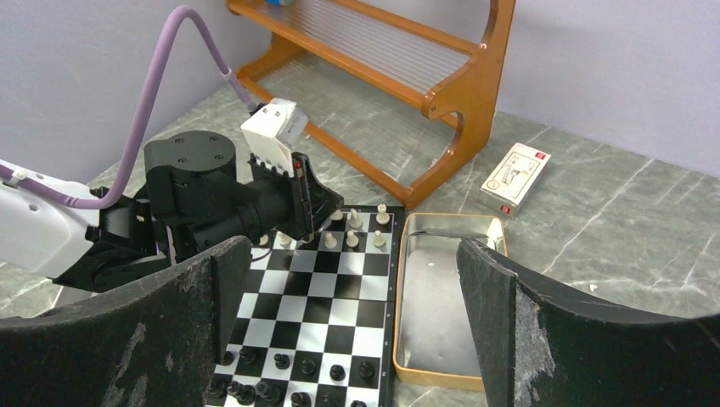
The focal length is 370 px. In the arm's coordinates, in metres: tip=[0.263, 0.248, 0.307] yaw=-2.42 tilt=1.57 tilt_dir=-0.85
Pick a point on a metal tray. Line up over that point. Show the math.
Metal tray: at (433, 354)
Going straight down, the gripper lands at: (390, 404)
Offset right in the image ≈ 0.048 m
Offset up in the image ≈ 0.051 m
Image right, in the arm's axes = (cos(yaw), sin(yaw)) = (cos(-2.42), sin(-2.42)) = (-0.751, -0.661)
Image up, in the arm's axes = (-sin(yaw), cos(yaw)) = (0.661, -0.751)
Move = offset right * image right + offset up * image up = 0.048 * (-0.751, -0.661) + 0.051 * (0.661, -0.751) = (-0.002, -0.070) m
Target = tip + move = (0.263, 0.248) + (-0.002, -0.070) = (0.261, 0.178) m
Distance to move = sqrt((-0.002)^2 + (-0.070)^2) = 0.070 m
Lined up already (within 0.02 m)? 0.070 >= 0.02, so no
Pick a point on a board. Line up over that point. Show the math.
Board: at (316, 314)
Going straight down, the gripper lands at: (390, 404)
Offset right in the image ≈ -0.084 m
Offset up in the image ≈ 0.095 m
Image right, in the arm's axes = (cos(yaw), sin(yaw)) = (cos(-2.42), sin(-2.42)) = (-0.751, -0.661)
Image up, in the arm's axes = (-sin(yaw), cos(yaw)) = (0.661, -0.751)
Move = offset right * image right + offset up * image up = -0.084 * (-0.751, -0.661) + 0.095 * (0.661, -0.751) = (0.126, -0.016) m
Target = tip + move = (0.263, 0.248) + (0.126, -0.016) = (0.389, 0.232) m
Distance to move = sqrt(0.126^2 + (-0.016)^2) = 0.127 m
Lined up already (within 0.02 m)? 0.127 >= 0.02, so no
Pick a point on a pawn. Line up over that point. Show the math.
Pawn: at (353, 241)
Going straight down, the gripper lands at: (390, 404)
Offset right in the image ≈ -0.042 m
Offset up in the image ≈ 0.191 m
Image right, in the arm's axes = (cos(yaw), sin(yaw)) = (cos(-2.42), sin(-2.42)) = (-0.751, -0.661)
Image up, in the arm's axes = (-sin(yaw), cos(yaw)) = (0.661, -0.751)
Move = offset right * image right + offset up * image up = -0.042 * (-0.751, -0.661) + 0.191 * (0.661, -0.751) = (0.158, -0.116) m
Target = tip + move = (0.263, 0.248) + (0.158, -0.116) = (0.421, 0.132) m
Distance to move = sqrt(0.158^2 + (-0.116)^2) = 0.196 m
Lined up already (within 0.02 m)? 0.196 >= 0.02, so no
